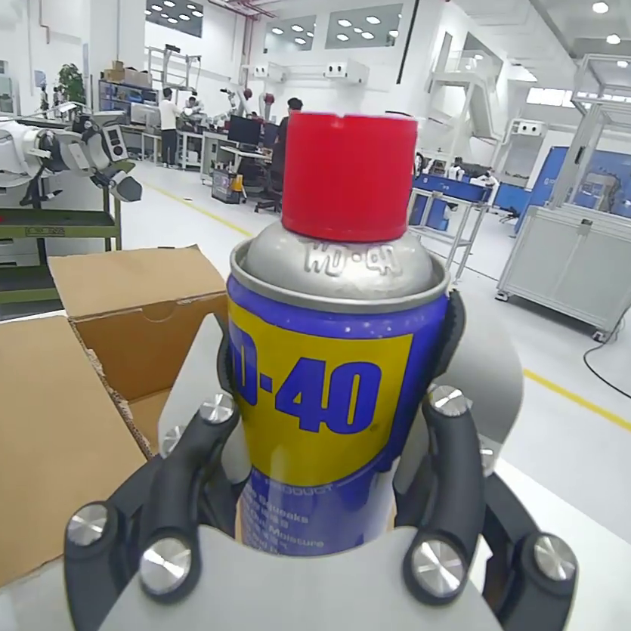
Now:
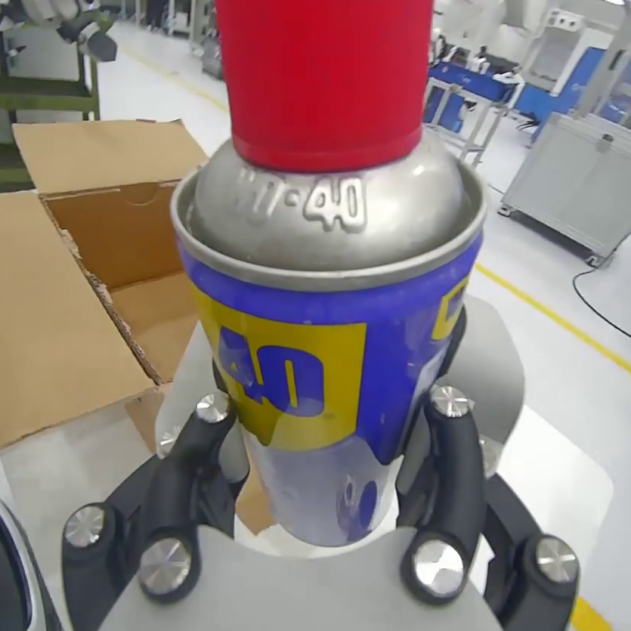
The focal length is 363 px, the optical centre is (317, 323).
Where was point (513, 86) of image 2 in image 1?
[489, 187]
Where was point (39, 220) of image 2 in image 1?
[68, 341]
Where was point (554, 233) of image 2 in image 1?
[554, 312]
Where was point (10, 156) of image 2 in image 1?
[36, 278]
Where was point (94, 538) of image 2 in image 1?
on the gripper
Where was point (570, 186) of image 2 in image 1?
[561, 267]
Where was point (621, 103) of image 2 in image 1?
[593, 190]
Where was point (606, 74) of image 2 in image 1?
[573, 167]
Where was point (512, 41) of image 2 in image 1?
[483, 150]
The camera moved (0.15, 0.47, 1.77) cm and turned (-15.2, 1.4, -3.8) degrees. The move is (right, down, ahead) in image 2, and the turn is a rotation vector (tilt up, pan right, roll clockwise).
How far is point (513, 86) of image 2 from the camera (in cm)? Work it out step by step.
Same point in image 1: (489, 187)
Lens distortion: too large to triangulate
Depth ≈ 273.0 cm
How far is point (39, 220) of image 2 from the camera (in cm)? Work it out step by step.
Same point in image 1: (68, 341)
Lens distortion: too large to triangulate
Depth ≈ 35.1 cm
